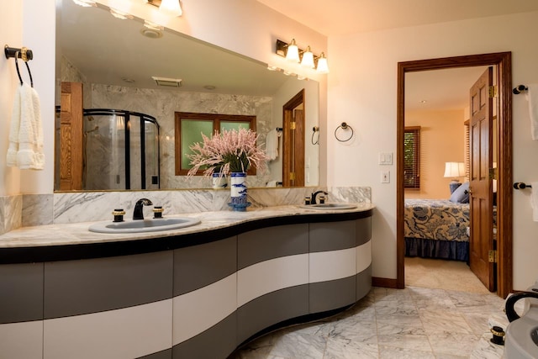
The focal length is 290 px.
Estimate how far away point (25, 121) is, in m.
1.222
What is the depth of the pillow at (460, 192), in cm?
429.3
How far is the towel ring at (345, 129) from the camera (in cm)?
287.7
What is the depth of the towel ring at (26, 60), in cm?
126.9
